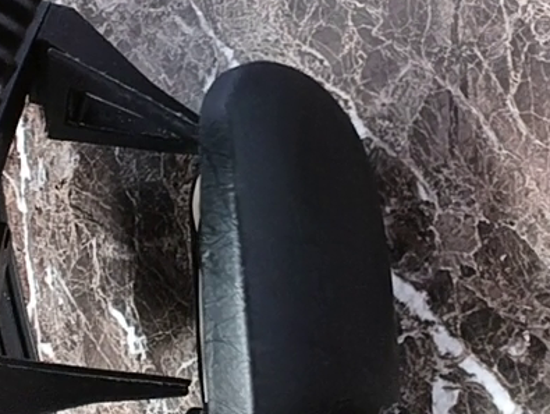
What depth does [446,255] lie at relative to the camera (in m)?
0.142

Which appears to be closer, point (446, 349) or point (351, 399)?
point (351, 399)

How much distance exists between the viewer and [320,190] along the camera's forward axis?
0.096 meters

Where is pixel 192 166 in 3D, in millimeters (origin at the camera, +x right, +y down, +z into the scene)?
(-34, -17, 198)

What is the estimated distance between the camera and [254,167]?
0.304 feet

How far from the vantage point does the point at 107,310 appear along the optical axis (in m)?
0.217

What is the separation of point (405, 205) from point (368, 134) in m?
0.028

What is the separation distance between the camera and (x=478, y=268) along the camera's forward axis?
0.137 meters

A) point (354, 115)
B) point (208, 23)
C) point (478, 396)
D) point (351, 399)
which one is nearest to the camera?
point (351, 399)

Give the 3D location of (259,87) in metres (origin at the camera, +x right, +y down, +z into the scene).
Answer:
(-0.003, -0.025, 0.100)

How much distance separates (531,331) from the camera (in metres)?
0.126

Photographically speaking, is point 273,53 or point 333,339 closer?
point 333,339

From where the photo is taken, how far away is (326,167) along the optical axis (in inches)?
3.87

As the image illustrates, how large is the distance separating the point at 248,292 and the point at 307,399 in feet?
0.074

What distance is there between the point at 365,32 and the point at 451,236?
7.9 centimetres

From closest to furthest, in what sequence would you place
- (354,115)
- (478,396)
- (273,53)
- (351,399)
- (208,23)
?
(351,399) < (478,396) < (354,115) < (273,53) < (208,23)

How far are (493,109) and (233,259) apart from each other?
101mm

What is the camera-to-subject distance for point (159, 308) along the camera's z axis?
0.656ft

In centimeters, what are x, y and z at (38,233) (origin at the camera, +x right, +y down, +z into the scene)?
(-13.8, 1.6, 25.5)

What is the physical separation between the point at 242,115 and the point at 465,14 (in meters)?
0.098

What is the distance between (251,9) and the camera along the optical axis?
0.192 m

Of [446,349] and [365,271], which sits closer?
[365,271]
